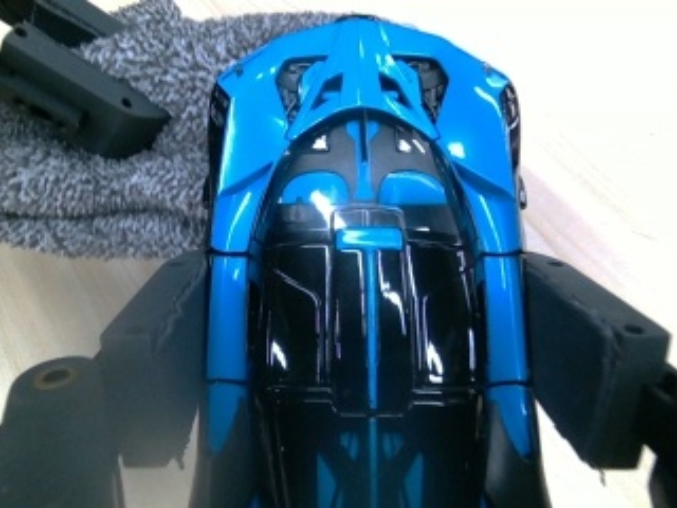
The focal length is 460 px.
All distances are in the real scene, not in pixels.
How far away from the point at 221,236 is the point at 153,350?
0.027 m

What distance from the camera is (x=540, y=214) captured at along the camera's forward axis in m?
0.214

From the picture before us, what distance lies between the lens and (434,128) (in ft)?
0.287

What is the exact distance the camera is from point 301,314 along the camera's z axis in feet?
0.253

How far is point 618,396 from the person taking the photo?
0.217 feet

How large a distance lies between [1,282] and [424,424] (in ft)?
0.672

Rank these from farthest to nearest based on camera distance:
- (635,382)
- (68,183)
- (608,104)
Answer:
(608,104)
(68,183)
(635,382)

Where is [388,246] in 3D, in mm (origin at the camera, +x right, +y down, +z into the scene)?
(8, -1, 78)

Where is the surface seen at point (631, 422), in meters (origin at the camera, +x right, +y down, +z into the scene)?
(0.042, 0.024, 0.068)

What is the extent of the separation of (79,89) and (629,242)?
0.220 meters

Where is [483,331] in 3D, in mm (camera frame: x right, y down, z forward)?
(25, 13, 81)

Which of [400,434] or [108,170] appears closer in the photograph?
[400,434]

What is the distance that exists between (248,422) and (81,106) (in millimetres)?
92

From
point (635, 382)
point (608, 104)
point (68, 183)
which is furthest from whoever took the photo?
point (608, 104)

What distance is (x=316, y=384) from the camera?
0.076 metres

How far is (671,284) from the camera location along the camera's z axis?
0.201 m

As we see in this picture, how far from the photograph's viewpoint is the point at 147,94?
0.127 m

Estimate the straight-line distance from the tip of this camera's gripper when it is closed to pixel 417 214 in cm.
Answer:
3.6

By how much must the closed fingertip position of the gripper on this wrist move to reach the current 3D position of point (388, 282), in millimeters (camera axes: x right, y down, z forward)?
(4, -2, -35)

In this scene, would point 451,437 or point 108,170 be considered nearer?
point 451,437

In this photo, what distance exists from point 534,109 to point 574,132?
0.023 m

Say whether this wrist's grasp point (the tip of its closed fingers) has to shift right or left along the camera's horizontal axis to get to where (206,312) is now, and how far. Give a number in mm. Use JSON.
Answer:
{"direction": "left", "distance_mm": 27}

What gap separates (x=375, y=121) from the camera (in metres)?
0.087

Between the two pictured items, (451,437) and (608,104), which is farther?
(608,104)

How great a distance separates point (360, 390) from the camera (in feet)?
0.248

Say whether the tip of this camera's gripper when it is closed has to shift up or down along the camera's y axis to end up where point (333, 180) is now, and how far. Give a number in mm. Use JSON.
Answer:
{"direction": "up", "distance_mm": 19}

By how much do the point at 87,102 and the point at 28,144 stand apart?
2.6cm
